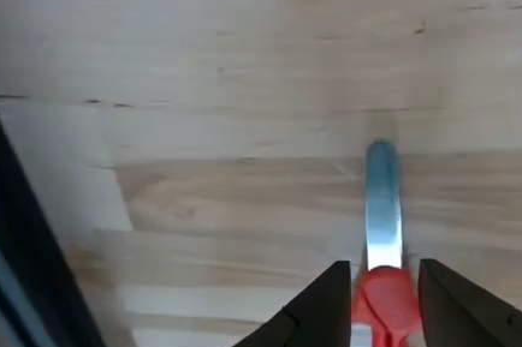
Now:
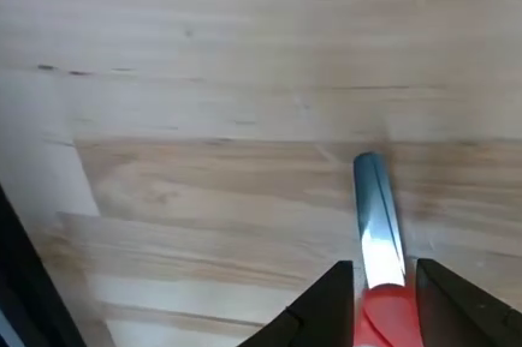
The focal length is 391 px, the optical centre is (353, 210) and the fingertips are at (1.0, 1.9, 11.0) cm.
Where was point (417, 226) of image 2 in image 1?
[419, 226]
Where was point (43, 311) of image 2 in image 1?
[75, 321]
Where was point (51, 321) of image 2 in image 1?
[81, 329]
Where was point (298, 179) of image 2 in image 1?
[314, 190]
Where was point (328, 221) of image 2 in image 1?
[340, 226]
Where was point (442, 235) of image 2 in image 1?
[440, 234]
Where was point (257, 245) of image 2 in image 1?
[273, 250]
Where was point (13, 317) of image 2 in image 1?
[52, 329]
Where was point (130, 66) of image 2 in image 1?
[168, 98]
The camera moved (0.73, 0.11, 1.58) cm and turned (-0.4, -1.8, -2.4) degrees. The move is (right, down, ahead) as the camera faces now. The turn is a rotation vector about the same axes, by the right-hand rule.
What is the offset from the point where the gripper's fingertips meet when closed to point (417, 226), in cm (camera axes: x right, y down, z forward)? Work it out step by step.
Same point in image 1: (419, 226)
Lens distortion: small
Corrected for the turn = (419, 226) rotated by (0.4, 1.8, 2.4) degrees = (431, 226)
Parallax in x = 431 − 417 = 14 px
Pixels from centre = 431 − 353 = 78 px
Depth = (focal length × move right − pixels from centre × move ahead) ÷ parallax = (391 × 0.73 − 78 × 1.58) ÷ 14 = (285.43 − 123.24) ÷ 14 = 162.19 ÷ 14 = 11.6 cm
Right of the camera = (x − centre x) × depth ÷ focal length = (417 − 353) × 11.6 ÷ 391 = 1.9 cm
Down from the camera = (y − centre y) × depth ÷ focal length = (226 − 210) × 11.6 ÷ 391 = 0.5 cm
From the fingertips = (right, down, depth) − fingertips = (1.9, 0.5, 11.6) − (1.0, 1.9, 11.0) = (0.9, -1.4, 0.6) cm
Between the fingers? maybe
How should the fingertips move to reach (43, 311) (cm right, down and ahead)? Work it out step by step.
Same point in image 1: (75, 321)
Lens distortion: small
Corrected for the turn = (75, 321) rotated by (0.4, 1.8, 2.4) degrees = (89, 305)
Parallax in x = 89 − 43 = 46 px
Pixels from centre = 89 − 353 = -264 px
Depth = (focal length × move right − pixels from centre × move ahead) ÷ parallax = (391 × 0.73 − (-264) × 1.58) ÷ 46 = (285.43 − (-417.12)) ÷ 46 = 702.55 ÷ 46 = 15.3 cm
Right of the camera ≈ -12.3 cm
Down from the camera ≈ 4.0 cm
From the fingertips = (right, down, depth) − fingertips = (-12.3, 4.0, 15.3) − (1.0, 1.9, 11.0) = (-13.3, 2.1, 4.3) cm
Between the fingers? no
